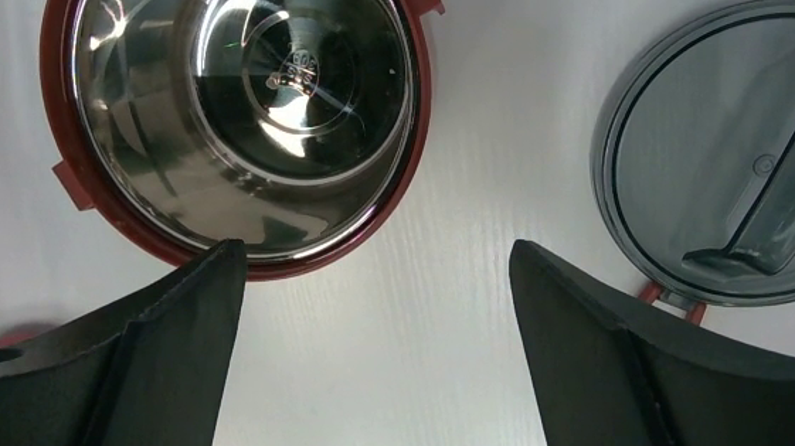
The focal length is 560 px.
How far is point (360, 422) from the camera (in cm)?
33.4
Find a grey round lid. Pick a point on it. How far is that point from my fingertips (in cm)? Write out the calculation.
Where the fingertips would meet: pixel (376, 254), depth ≈ 14.9 cm
Grey round lid: pixel (712, 164), depth ≈ 25.8 cm
Forward = object depth - fingertip depth = 25.8 - 14.9 = 10.9 cm
Right of the fingertips ≈ 15.6 cm
Down from the fingertips ≈ -2.7 cm
Total distance = sqrt(forward^2 + right^2 + down^2) = sqrt(10.9^2 + 15.6^2 + (-2.7)^2) = 19.2 cm
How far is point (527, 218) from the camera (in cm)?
28.6
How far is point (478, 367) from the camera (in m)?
0.312
